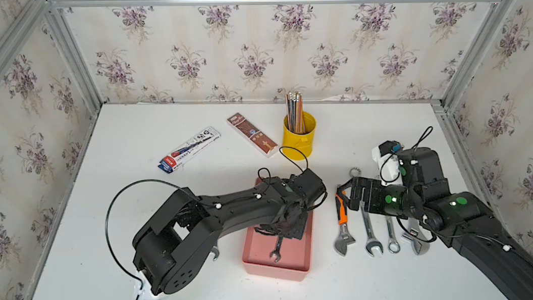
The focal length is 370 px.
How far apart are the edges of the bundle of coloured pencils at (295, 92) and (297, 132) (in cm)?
11.6
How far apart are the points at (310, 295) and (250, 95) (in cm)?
66.6
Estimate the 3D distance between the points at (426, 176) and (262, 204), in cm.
27.7
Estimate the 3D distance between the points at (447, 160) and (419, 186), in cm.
56.4
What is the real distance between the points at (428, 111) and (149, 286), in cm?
104.4
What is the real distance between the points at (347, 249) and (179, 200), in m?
0.53
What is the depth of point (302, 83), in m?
1.22
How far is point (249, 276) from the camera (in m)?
0.87
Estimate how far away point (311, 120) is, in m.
1.05
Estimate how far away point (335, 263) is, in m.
0.89
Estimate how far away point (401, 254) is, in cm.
90.6
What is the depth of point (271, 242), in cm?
91.8
